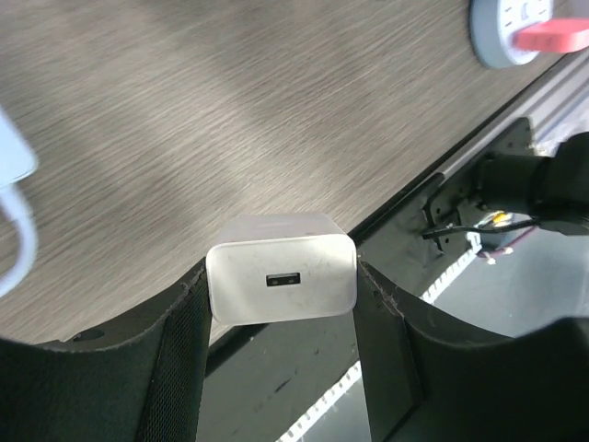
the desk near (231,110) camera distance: 25.3 centimetres
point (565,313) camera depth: 62.5 centimetres
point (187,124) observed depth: 23.9 centimetres
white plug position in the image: (281,262)
